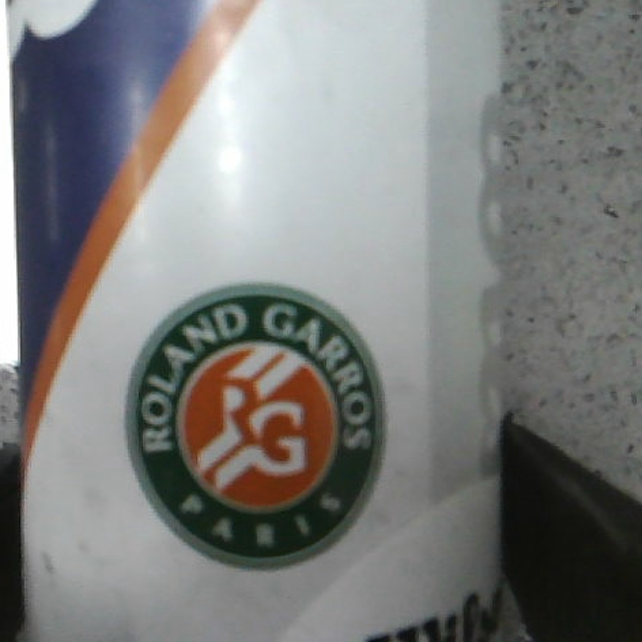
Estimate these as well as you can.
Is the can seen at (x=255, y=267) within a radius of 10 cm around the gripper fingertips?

Yes.

